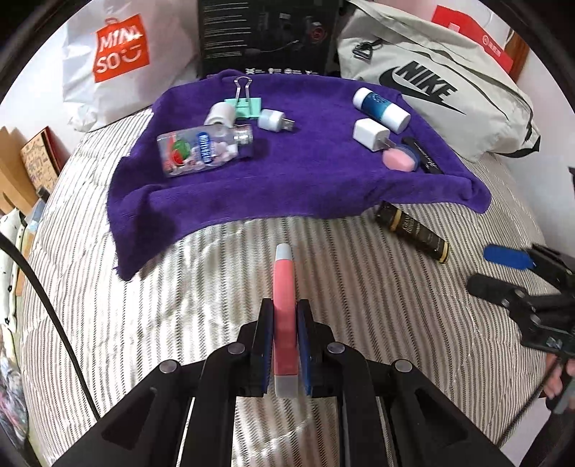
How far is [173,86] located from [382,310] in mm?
395

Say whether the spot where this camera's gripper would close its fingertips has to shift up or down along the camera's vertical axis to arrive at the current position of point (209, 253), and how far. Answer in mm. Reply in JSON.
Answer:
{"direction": "up", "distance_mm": 32}

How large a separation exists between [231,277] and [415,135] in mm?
286

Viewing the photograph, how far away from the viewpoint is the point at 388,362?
4.87 inches

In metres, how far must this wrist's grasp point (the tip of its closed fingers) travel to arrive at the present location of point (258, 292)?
0.021

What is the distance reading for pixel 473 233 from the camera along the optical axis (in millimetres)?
183

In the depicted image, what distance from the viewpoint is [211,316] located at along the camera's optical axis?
5.21 inches

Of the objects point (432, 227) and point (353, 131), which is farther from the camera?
point (353, 131)

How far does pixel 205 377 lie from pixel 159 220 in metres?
0.113

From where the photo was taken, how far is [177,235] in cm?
15.2

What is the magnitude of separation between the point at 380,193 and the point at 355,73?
0.284m

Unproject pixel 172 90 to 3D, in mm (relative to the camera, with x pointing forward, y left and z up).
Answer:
(204, 146, 207)

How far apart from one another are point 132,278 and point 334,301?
14.8 cm

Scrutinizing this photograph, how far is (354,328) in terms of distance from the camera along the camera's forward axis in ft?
0.443

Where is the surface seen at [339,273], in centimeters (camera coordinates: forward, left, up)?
(15.2, -3.9, -1.7)

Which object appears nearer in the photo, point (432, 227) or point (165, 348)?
point (165, 348)

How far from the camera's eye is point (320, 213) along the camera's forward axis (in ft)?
0.540

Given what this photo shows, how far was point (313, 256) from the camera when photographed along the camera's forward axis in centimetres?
15.7

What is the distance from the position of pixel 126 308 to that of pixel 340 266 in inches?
6.35

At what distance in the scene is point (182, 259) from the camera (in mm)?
148

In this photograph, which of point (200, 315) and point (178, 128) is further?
point (178, 128)

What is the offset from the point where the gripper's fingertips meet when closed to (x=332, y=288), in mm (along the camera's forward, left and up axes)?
(17, -33, 8)

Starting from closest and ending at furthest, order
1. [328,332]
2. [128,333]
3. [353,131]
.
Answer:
[328,332]
[128,333]
[353,131]

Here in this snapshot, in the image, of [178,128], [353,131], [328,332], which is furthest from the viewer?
[353,131]

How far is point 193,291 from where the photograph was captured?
5.45 inches

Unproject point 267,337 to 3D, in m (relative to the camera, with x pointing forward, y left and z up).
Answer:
(0.089, 0.007, -0.037)

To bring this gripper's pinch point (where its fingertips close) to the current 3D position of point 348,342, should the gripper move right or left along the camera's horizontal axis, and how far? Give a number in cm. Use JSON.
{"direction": "right", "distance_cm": 4.2}
